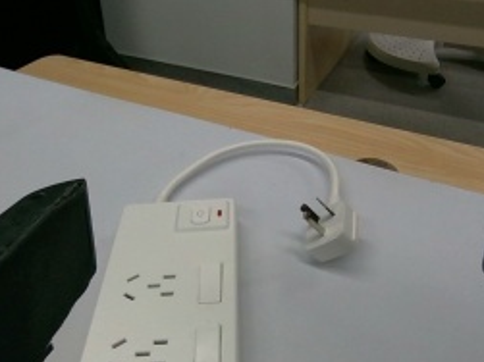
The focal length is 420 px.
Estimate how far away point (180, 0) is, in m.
1.604
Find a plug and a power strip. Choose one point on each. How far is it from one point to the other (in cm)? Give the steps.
Plug: at (330, 241), depth ~ 27.8 cm
Power strip: at (162, 343), depth ~ 23.0 cm
Offset across the image ~ 11.2 cm
Depth offset = 27.8 - 23.0 = 4.8 cm
Distance = sqrt(offset across the image**2 + depth offset**2) = sqrt(11.2**2 + 4.8**2) = 12.2 cm
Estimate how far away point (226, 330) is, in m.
0.233
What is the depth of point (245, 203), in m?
0.348
